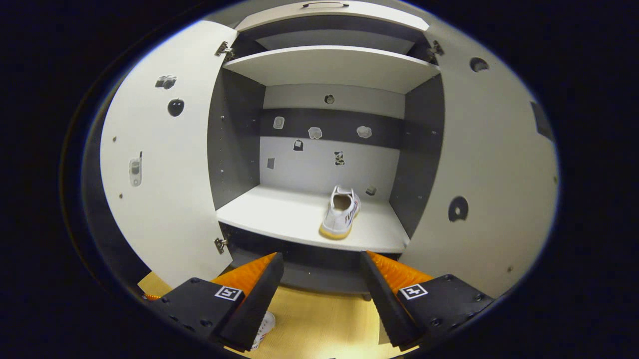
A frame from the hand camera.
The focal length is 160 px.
The point at (408, 276) is at a depth of 3.2 inches.
The image puts the point at (299, 238) at a depth of 11.8 inches.
Looking through the camera, the point at (312, 96) is about 18.1 inches away.
In camera coordinates, the point at (348, 197) has a depth of 14.1 inches.
The z-distance from the camera to the point at (422, 195) is 11.3 inches.
The depth of the point at (247, 190) is 19.8 inches.
The camera is separated from the point at (235, 158) by 16.3 inches.
